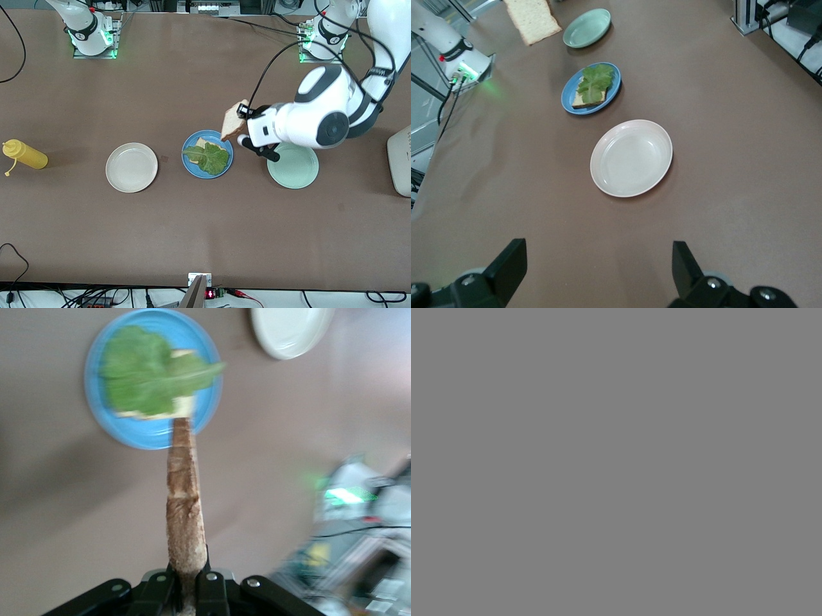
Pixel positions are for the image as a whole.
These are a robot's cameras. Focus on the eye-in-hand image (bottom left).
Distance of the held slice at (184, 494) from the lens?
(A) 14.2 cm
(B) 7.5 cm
A
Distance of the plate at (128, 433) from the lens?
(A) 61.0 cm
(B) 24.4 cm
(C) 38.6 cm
C
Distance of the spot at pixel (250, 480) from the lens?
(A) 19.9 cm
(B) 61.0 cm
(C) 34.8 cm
B
